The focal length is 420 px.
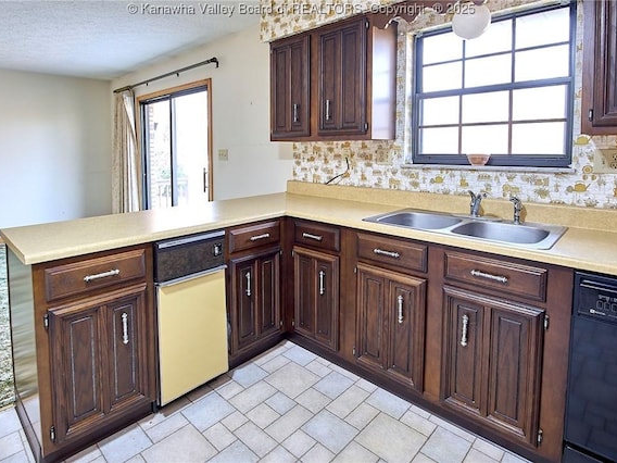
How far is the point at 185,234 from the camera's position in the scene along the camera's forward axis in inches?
78.8

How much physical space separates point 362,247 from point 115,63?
458 centimetres

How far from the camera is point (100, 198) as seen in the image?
660cm

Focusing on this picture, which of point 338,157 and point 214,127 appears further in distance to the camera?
point 214,127

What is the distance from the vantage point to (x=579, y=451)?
159cm

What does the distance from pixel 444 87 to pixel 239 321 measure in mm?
1831

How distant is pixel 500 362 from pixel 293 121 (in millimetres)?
1951

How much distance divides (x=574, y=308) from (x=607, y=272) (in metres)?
0.18

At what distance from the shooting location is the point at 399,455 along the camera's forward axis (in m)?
1.77

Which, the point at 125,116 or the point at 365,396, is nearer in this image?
the point at 365,396

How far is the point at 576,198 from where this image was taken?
205 centimetres

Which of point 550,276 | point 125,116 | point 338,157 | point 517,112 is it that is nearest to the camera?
point 550,276

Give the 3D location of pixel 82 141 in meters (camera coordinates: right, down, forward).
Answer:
(-3.40, -1.34, 6.30)

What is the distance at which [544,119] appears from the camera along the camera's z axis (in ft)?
7.19

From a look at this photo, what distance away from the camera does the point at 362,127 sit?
2.52 meters

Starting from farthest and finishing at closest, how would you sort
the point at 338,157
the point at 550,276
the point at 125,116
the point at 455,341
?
1. the point at 125,116
2. the point at 338,157
3. the point at 455,341
4. the point at 550,276

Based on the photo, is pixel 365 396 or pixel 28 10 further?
pixel 28 10

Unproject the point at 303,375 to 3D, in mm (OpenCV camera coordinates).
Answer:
(-28, 812, 2390)

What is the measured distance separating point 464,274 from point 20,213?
625 centimetres

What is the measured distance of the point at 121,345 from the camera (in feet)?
5.98

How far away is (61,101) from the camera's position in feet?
19.9

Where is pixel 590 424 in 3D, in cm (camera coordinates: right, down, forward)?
(101, 69, 154)

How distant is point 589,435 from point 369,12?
2.25m
